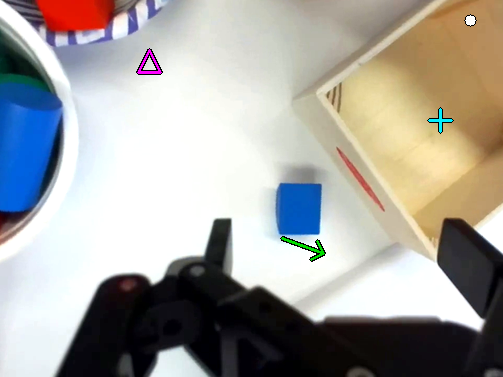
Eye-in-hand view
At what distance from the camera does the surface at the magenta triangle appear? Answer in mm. Approximately 261 millimeters.
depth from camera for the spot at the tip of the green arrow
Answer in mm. Approximately 292 millimeters.
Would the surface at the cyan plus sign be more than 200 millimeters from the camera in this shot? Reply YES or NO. YES.
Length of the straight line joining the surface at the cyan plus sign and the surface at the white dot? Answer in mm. Approximately 69 millimeters.
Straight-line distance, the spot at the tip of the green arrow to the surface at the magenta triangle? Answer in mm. Approximately 186 millimeters.
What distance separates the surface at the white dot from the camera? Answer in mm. Approximately 255 millimeters.
